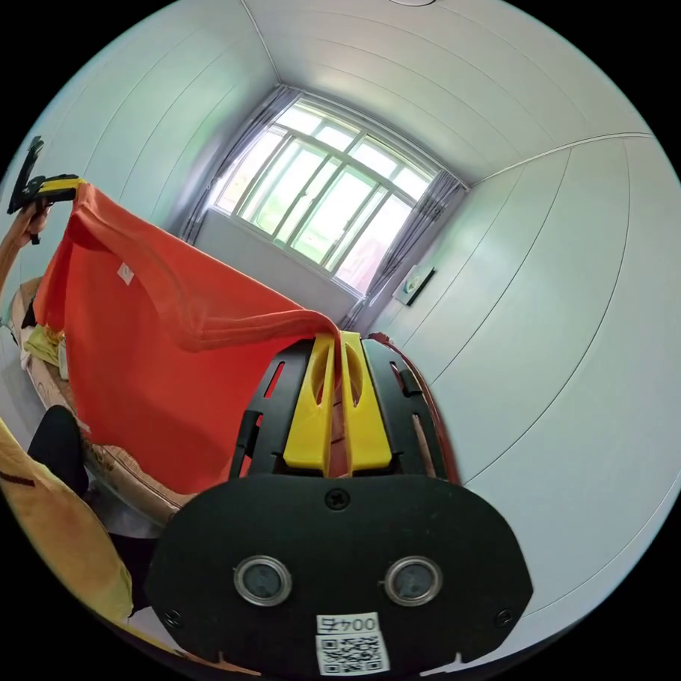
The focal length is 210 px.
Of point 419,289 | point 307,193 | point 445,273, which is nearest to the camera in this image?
point 445,273

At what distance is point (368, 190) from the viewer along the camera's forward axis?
7.192ft

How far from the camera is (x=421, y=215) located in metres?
2.14

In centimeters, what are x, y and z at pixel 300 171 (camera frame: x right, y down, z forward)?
(-51.5, -216.0, 212.6)

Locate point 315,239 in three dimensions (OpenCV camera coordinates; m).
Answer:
(-0.319, -1.293, 2.479)

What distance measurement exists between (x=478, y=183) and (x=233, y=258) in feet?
10.66

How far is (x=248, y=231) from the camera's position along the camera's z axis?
2.36m

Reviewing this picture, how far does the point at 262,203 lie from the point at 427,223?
2136mm

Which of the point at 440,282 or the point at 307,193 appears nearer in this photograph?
the point at 440,282

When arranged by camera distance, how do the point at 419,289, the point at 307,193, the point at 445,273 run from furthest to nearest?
the point at 307,193, the point at 419,289, the point at 445,273

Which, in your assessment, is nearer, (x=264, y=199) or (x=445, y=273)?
(x=445, y=273)

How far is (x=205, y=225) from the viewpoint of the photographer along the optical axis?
229.5cm

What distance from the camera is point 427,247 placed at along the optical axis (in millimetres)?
2271

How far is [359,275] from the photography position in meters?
2.64

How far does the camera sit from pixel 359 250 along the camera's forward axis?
8.257 ft

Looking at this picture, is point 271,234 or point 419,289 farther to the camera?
point 271,234

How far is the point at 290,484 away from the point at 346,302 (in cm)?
272.5

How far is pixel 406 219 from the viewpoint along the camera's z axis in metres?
2.19

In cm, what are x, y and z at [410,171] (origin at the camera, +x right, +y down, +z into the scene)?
(86.9, -213.3, 202.8)

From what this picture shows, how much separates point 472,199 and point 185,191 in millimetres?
3518

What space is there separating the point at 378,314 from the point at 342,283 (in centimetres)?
61.9

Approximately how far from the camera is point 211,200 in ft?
7.14

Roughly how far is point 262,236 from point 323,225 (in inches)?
31.61
